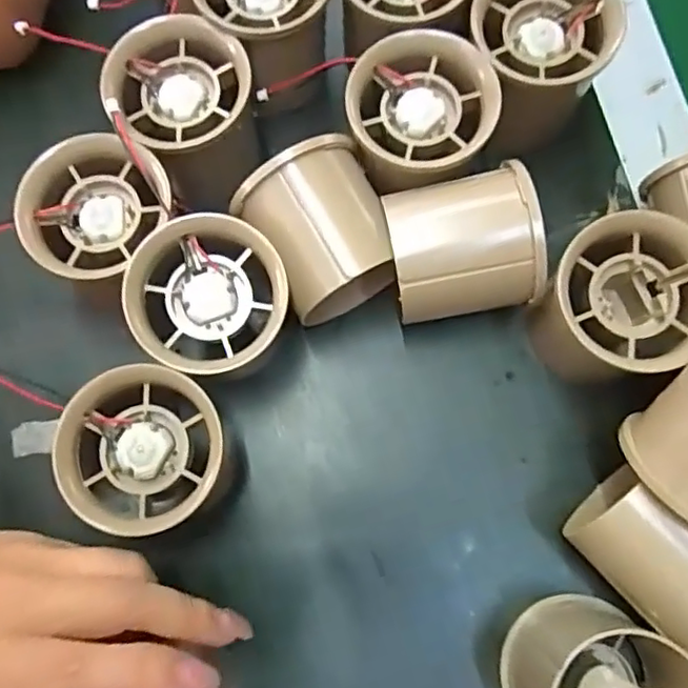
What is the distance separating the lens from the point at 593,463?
25.5cm

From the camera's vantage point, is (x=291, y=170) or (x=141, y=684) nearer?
(x=141, y=684)

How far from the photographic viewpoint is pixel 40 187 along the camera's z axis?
9.26 inches

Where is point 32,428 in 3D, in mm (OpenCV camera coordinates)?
(-130, 36, 260)

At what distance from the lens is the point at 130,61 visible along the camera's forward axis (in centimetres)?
24.9

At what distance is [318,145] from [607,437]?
0.533ft

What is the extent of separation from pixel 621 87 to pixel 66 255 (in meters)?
0.251

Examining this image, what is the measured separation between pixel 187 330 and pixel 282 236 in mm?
52

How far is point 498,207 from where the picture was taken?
0.773 feet

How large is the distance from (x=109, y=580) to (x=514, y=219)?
18.3cm

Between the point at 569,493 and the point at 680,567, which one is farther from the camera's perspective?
the point at 569,493

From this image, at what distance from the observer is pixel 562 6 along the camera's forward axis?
25.5 cm

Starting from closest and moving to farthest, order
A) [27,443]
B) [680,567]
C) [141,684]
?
[141,684], [680,567], [27,443]

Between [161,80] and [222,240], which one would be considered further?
[161,80]

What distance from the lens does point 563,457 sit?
0.836 ft

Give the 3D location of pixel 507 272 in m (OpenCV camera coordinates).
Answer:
(0.057, -0.024, 0.228)

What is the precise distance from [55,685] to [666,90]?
33.0cm

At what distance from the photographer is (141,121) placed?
248 mm

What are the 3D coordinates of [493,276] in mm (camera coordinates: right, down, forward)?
(52, -23, 229)

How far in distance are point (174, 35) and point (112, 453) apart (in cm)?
16.3

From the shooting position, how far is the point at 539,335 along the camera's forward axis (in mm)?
263

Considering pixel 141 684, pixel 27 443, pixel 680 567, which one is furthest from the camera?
pixel 27 443

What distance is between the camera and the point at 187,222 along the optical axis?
0.224 m
